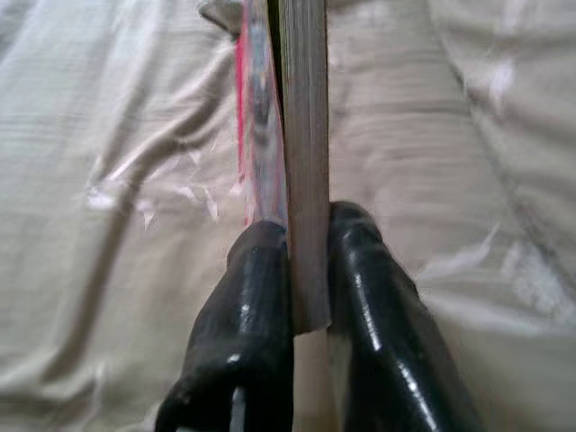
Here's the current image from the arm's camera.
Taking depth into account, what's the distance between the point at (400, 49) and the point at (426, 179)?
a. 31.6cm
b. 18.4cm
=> b. 18.4cm
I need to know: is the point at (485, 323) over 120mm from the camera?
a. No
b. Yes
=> b. Yes
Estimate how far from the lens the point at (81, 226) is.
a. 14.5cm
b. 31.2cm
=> b. 31.2cm
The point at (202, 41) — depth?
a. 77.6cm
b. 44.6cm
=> b. 44.6cm
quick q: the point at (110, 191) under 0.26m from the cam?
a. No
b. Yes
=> a. No
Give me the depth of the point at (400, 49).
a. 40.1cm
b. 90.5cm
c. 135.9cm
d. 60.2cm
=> a. 40.1cm
